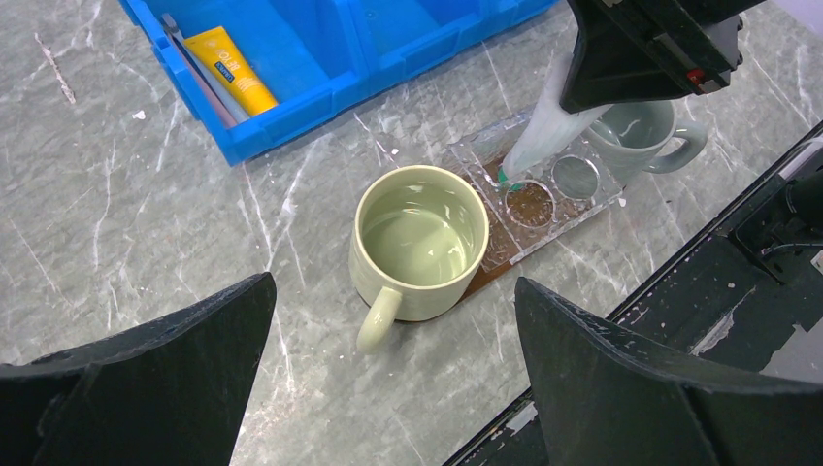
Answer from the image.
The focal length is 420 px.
Estimate how much forward motion is left before the fingertips draw level with the grey mug seen at (630, 133). Give it in m.
Answer:
0.243 m
does the tool need to go right to center on the pale green mug seen at (421, 218)
Answer:
Yep
The grey mug seen at (630, 133): left or right of the hand?
Answer:
Right
gripper to the yellow tube: go left or go right?
Answer:
Left
how far ahead along the gripper direction is the yellow tube
Give it in m.
Answer:
0.344 m
